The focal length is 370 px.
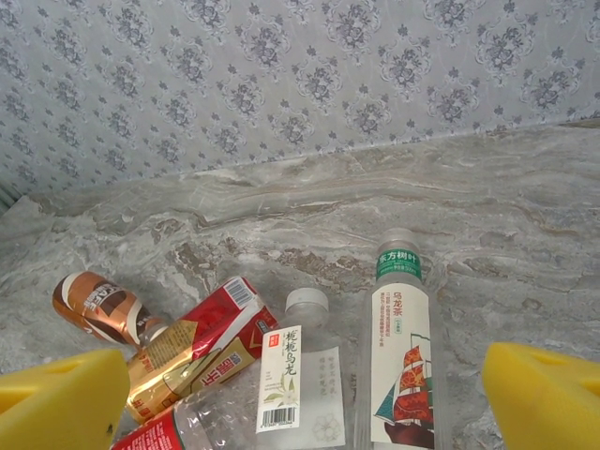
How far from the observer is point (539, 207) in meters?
0.384

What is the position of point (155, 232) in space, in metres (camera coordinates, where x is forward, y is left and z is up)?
(0.541, 0.216, -0.010)

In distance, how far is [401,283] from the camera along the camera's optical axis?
0.296 m

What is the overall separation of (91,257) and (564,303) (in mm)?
586

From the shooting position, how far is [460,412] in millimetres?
275

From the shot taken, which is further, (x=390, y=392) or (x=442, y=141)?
(x=442, y=141)

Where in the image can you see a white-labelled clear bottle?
[300, 375]

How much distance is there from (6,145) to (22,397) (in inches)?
32.37

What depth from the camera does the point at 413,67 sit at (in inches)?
18.55

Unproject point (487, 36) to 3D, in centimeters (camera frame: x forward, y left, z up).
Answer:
(43.2, -22.1, 22.6)

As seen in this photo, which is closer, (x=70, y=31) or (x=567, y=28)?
(x=567, y=28)

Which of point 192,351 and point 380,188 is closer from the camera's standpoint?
point 192,351

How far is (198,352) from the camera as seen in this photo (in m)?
0.306

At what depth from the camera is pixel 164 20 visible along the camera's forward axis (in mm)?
477

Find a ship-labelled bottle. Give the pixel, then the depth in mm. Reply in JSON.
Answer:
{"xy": [399, 365], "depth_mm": 247}

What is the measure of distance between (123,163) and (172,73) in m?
0.230

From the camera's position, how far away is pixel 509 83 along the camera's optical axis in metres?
0.467

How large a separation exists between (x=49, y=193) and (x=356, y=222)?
2.130ft

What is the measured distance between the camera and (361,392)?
0.250 m
